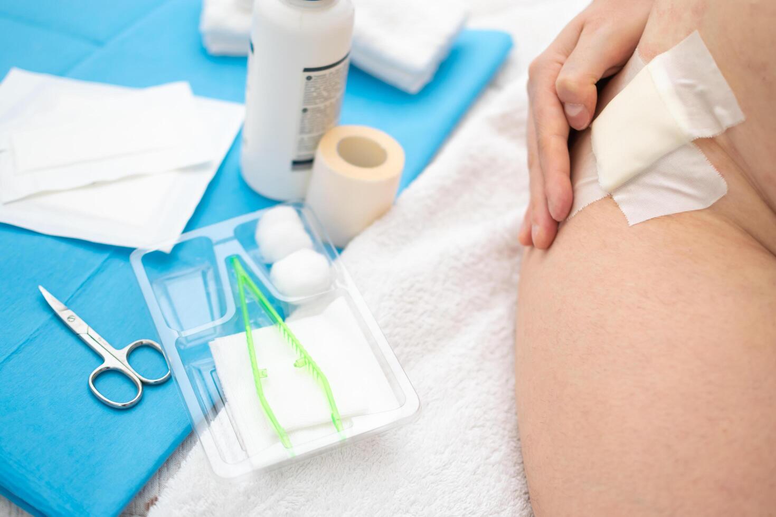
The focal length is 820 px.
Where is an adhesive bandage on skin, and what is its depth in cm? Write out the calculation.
Position in the image: (656, 135)
Opposite edges: (573, 214), (709, 54)
Size in the image = sqrt((709 - 573)^2 + (214 - 54)^2) = 210 px
Physical size ≈ 11.6 cm
Distance from the camera = focal length * physical size / size in the image = 820 * 11.6 / 210 = 45.3 cm
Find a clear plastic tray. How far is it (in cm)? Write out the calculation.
Position in the image: (284, 352)
Opposite edges: (137, 249), (372, 433)
Size in the image = sqrt((372 - 137)^2 + (433 - 249)^2) = 298 px
Physical size ≈ 17.6 cm
Distance from the camera = focal length * physical size / size in the image = 820 * 17.6 / 298 = 48.4 cm
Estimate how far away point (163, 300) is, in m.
0.515
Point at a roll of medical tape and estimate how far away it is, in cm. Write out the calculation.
Position in the image: (353, 180)
Opposite edges: (331, 240), (371, 128)
Size in the image = sqrt((371 - 331)^2 + (240 - 128)^2) = 119 px
Physical size ≈ 8.1 cm
Distance from the camera = focal length * physical size / size in the image = 820 * 8.1 / 119 = 55.8 cm
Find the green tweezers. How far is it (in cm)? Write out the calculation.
Position in the image: (291, 340)
Opposite edges: (232, 257), (339, 432)
Size in the image = sqrt((339 - 232)^2 + (432 - 257)^2) = 205 px
Physical size ≈ 11.9 cm
Distance from the camera = focal length * physical size / size in the image = 820 * 11.9 / 205 = 47.6 cm
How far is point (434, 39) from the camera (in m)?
0.717
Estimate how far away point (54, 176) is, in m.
0.556
